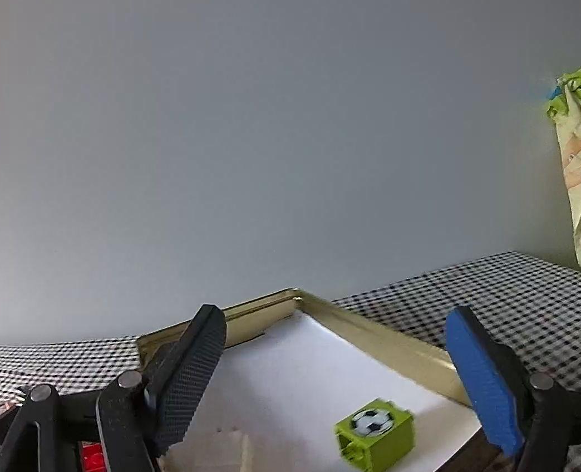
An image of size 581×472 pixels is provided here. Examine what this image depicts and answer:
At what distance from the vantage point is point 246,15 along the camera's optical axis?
15.29 inches

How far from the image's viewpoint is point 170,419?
6.9cm

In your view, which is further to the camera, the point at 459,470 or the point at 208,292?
the point at 208,292

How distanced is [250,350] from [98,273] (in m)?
0.257

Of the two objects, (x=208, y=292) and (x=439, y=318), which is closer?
(x=439, y=318)

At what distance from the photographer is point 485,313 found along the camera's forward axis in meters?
0.331

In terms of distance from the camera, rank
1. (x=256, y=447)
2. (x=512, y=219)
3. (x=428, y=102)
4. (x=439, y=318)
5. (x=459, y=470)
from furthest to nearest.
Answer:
1. (x=512, y=219)
2. (x=428, y=102)
3. (x=439, y=318)
4. (x=256, y=447)
5. (x=459, y=470)

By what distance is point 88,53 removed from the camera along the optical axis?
0.376m

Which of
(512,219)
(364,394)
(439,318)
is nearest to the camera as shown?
(364,394)

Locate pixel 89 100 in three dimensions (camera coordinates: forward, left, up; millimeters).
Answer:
(391, 288, 181)

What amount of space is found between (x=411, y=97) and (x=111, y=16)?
0.454 metres

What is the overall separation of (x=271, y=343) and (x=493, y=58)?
533 millimetres

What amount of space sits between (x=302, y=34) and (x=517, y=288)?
1.438ft

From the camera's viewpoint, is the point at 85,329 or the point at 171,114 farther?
the point at 85,329

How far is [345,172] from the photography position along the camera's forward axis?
44.2cm

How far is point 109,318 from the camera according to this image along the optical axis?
448 mm

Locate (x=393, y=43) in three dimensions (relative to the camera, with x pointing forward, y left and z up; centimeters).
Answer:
(41.2, -13.9, 27.1)

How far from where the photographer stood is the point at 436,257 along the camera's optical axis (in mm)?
478

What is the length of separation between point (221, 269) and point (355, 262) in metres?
0.184

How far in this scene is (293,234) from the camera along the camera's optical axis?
1.480 feet

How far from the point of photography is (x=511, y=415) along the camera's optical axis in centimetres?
5.7

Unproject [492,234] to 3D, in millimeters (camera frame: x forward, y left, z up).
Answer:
(481, -323, -1)

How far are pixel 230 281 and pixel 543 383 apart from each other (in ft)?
1.375
